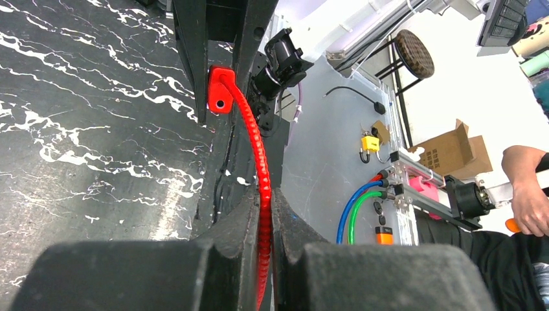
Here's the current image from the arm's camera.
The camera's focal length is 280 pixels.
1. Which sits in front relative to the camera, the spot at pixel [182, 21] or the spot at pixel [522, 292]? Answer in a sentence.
That's the spot at pixel [182, 21].
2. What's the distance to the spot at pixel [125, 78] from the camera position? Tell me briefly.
45.2 centimetres or so.
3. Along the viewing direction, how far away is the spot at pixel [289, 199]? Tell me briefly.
About 55.4 centimetres.
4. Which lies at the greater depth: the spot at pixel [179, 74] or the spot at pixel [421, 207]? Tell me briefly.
The spot at pixel [421, 207], I'd say.
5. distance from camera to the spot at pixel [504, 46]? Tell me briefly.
Depth: 70.7 centimetres.
